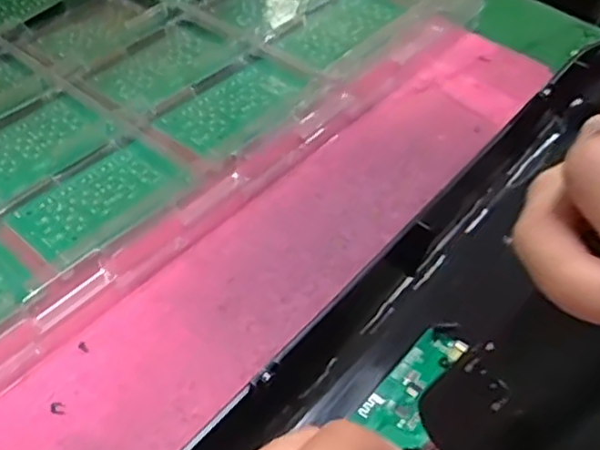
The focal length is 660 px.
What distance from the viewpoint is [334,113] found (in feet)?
1.449

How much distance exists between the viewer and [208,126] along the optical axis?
0.425 m

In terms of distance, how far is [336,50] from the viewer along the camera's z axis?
1.598 feet

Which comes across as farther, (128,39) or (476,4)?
(476,4)

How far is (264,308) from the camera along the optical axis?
1.149 ft

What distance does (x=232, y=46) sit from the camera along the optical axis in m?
0.477

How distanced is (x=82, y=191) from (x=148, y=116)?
75 mm

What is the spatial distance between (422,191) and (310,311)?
4.45 inches

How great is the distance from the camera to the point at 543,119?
453 millimetres

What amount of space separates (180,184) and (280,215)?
6.3 cm

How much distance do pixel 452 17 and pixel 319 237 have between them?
0.744 ft

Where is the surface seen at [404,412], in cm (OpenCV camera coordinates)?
(4.6, 8.6, 31.4)

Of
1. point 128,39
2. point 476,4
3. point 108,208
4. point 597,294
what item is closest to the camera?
point 597,294

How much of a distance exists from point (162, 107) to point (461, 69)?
215 millimetres

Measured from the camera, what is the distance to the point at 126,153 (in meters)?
0.398

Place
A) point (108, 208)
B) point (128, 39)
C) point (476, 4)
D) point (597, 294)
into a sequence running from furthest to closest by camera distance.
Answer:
point (476, 4)
point (128, 39)
point (108, 208)
point (597, 294)

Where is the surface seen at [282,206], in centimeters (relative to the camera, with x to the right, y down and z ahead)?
(-1.2, -1.1, 40.3)

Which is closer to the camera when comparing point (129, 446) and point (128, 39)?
point (129, 446)

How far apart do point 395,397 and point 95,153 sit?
0.745 ft

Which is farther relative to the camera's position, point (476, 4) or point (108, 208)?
point (476, 4)

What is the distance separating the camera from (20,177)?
37.8 centimetres

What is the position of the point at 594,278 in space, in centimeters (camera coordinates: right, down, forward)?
(6.5, 1.3, 16.8)

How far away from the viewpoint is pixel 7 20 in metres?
0.464
